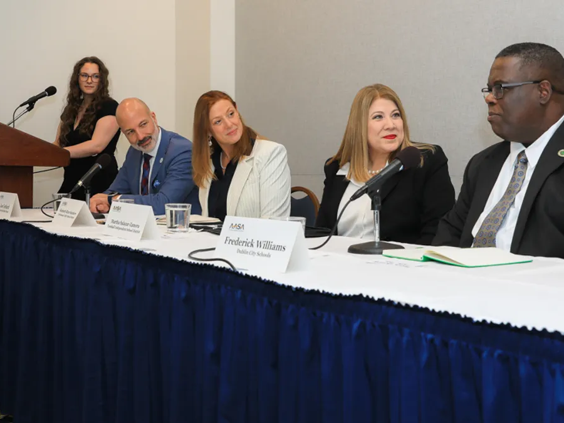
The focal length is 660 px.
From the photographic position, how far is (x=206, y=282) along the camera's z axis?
4.38 feet

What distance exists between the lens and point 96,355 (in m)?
1.70

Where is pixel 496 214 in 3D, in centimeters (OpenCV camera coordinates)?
(61, 1, 187)

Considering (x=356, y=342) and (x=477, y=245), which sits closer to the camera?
(x=356, y=342)

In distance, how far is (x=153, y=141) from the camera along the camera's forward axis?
3.33 m

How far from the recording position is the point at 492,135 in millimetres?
3206

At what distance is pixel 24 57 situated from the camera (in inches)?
181

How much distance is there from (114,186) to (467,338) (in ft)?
9.67

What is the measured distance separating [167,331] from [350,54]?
2.96 meters

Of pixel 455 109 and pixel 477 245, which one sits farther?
pixel 455 109

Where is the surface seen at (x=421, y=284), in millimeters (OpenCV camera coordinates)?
(235, 122, 1102)

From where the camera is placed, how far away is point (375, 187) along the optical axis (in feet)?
4.84

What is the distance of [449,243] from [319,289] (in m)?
1.13

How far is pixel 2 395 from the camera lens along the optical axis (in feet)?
7.87

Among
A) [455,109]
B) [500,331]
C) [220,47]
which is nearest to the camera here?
[500,331]

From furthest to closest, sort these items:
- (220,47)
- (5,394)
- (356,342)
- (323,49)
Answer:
(220,47)
(323,49)
(5,394)
(356,342)

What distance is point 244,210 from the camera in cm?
292

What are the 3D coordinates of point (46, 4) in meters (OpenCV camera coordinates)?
(-1.65, -1.44, 4.69)

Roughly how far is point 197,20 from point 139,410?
4227mm

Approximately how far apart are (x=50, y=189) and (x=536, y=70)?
150 inches

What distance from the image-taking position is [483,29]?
10.5ft

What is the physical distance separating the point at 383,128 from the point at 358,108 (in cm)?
15

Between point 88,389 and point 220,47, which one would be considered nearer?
point 88,389
